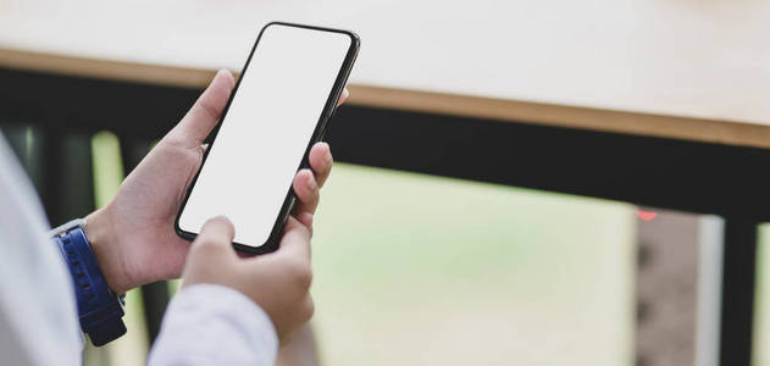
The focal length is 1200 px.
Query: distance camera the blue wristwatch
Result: 77.4 cm
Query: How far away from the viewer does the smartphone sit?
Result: 75.2 cm
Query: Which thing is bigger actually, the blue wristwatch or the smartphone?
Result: the smartphone
